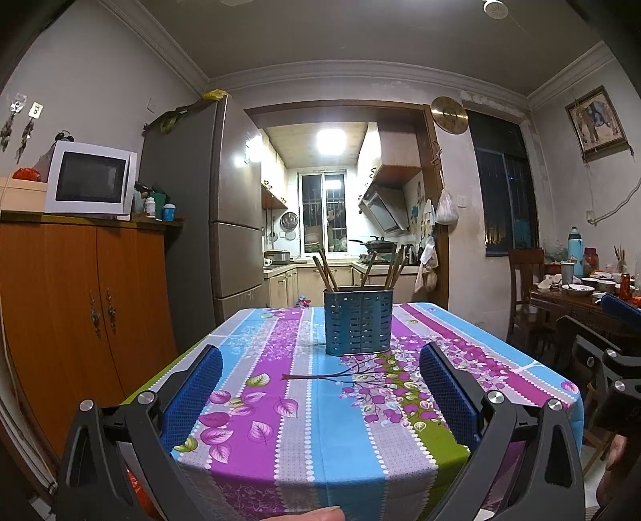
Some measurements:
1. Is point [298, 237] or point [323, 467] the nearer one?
Point [323, 467].
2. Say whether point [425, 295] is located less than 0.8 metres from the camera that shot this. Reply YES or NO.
NO.
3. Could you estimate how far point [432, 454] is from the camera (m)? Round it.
Around 0.20 metres.
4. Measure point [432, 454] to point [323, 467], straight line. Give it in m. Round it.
Around 0.13 metres.
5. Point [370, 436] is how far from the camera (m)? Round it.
Around 0.26 metres.
